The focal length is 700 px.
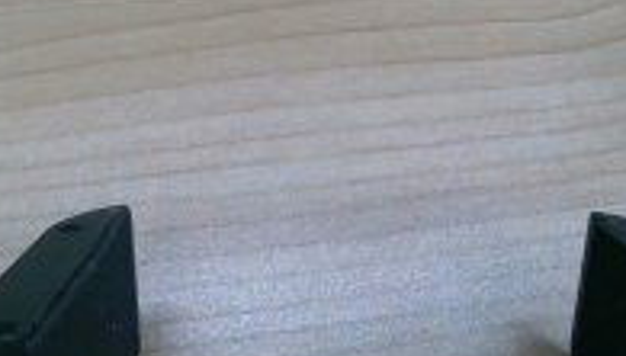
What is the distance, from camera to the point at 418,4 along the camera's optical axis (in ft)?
0.490

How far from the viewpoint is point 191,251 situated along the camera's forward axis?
0.383 ft

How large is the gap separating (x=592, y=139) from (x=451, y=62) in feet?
0.101

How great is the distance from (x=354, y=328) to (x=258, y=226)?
2.4 cm

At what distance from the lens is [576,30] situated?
0.147 meters

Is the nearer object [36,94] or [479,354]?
[479,354]

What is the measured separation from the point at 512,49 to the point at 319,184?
0.051 metres

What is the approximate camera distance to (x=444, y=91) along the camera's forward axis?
0.137m

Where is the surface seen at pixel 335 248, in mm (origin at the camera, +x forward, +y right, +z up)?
(118, 4, -12)

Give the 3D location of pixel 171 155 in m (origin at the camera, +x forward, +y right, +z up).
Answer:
(0.127, -0.026, 0.004)

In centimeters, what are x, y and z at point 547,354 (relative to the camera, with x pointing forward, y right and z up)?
(11.0, 3.7, -2.8)

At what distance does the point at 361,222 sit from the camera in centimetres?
12.1

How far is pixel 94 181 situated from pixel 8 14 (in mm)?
46

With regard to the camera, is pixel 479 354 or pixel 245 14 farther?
pixel 245 14

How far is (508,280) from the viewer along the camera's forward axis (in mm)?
117

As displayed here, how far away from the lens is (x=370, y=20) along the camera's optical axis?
146 millimetres

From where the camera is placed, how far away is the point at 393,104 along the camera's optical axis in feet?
0.443

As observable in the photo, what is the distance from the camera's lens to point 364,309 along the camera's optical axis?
0.370 ft

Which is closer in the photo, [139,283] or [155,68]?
[139,283]
